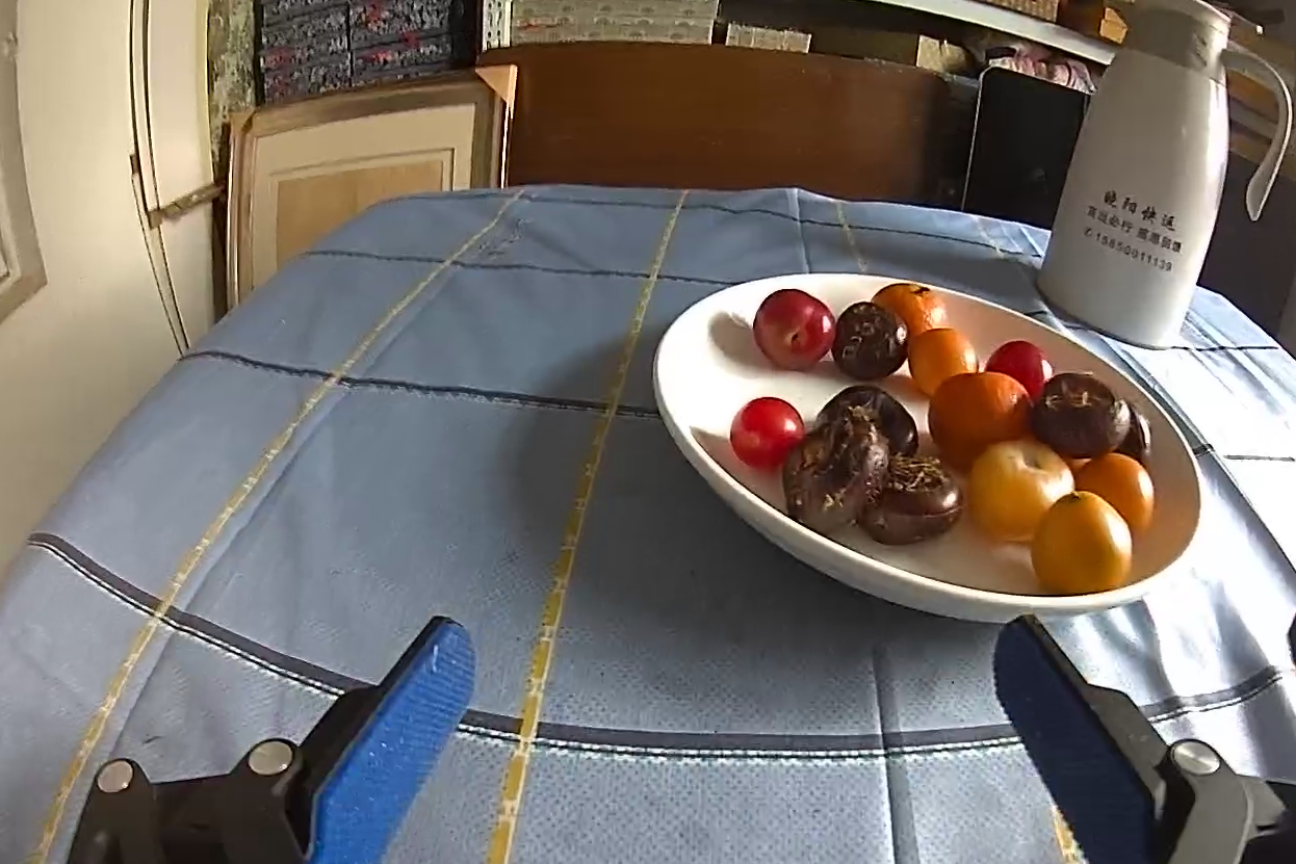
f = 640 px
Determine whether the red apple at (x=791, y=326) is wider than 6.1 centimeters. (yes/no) No
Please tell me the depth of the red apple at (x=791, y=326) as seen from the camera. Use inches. 12.1 inches
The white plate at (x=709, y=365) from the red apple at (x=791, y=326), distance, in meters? 0.045 meters
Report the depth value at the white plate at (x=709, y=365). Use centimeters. 29.8 centimeters
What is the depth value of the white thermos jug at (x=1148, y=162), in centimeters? 37.8 centimeters
